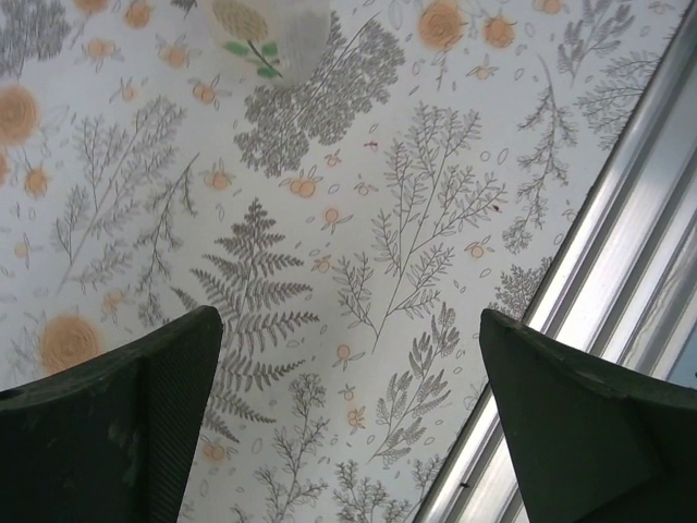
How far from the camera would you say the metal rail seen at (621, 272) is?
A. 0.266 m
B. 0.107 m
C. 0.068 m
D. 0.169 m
A
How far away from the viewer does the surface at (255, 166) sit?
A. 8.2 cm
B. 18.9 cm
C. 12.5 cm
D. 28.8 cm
D
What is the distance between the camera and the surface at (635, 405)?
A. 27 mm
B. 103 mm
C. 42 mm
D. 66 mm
D
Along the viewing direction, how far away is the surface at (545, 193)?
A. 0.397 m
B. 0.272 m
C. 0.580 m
B
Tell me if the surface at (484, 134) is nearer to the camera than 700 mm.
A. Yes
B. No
A
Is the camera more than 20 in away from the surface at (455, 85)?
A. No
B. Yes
A
